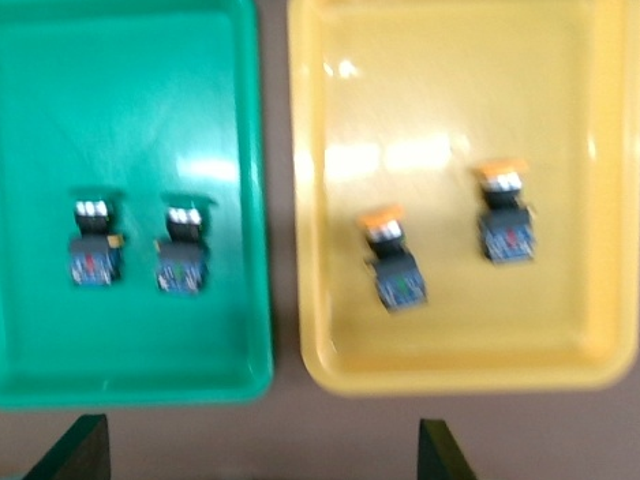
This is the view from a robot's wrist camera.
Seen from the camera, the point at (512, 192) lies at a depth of 41.4 centimetres.
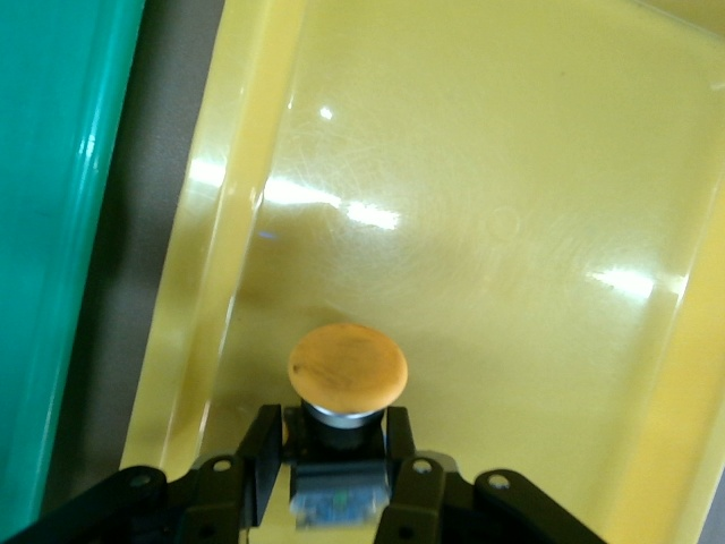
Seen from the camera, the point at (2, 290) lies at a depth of 16.3 centimetres.
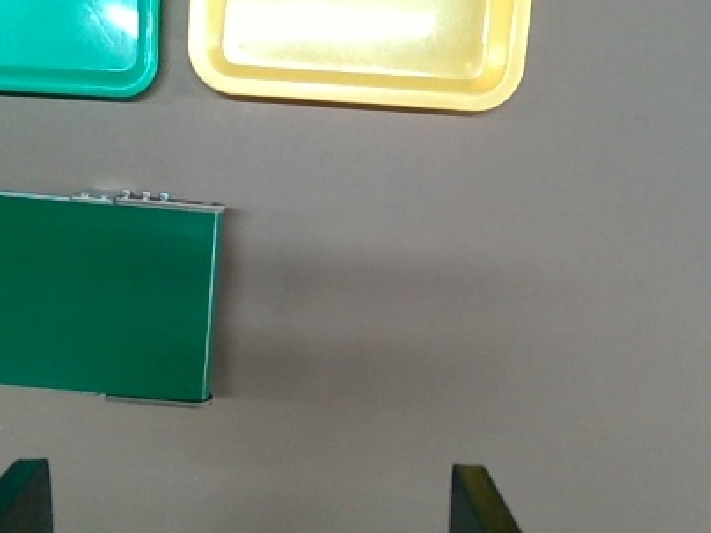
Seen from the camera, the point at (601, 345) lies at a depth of 62.1 centimetres.
